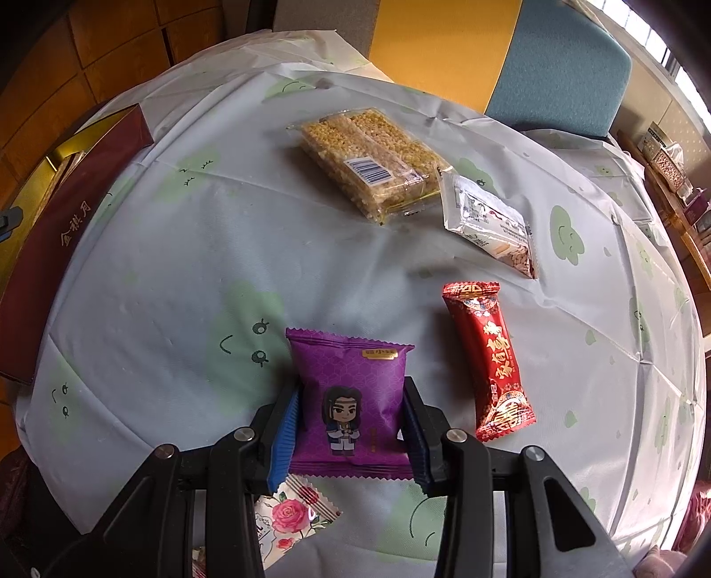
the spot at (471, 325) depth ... 0.13 m
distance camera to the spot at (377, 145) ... 0.16 m
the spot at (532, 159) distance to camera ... 0.21 m
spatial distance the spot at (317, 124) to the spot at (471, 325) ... 0.17 m
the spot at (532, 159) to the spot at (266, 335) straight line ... 0.31 m
